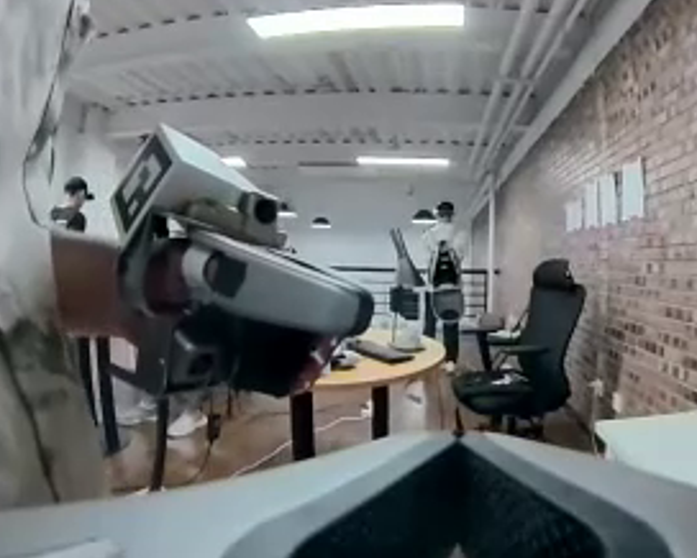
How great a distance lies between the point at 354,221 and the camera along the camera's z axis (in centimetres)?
508.3

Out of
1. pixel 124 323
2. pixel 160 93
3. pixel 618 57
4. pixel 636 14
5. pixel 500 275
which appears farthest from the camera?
pixel 500 275

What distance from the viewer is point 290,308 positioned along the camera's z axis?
7.43 inches

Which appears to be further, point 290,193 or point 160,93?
point 290,193

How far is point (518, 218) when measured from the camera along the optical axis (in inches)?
162.72

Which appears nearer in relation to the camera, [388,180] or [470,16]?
[470,16]

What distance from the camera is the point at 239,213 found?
0.850 feet

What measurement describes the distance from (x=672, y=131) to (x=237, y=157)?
16.782 feet

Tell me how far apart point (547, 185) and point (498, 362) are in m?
1.660

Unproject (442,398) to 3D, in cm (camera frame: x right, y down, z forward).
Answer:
(69.9, 94.6, 292.0)

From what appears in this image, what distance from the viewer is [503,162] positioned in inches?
176.41

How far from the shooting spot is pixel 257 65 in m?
3.546

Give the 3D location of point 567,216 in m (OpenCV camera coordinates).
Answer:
(1.547, -0.443, 2.425)

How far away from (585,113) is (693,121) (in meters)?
1.190

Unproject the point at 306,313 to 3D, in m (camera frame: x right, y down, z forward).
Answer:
(-0.020, 0.016, 0.187)

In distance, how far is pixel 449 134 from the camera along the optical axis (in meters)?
4.323

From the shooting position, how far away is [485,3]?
217.7 cm

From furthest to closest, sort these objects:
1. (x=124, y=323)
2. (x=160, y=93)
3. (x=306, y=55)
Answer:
(x=160, y=93), (x=306, y=55), (x=124, y=323)

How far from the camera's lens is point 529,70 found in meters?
2.300

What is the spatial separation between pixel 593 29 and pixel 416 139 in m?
2.815

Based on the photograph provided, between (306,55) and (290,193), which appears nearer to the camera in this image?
(306,55)

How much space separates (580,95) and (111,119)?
5514 mm

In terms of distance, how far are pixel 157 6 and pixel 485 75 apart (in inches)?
114.84
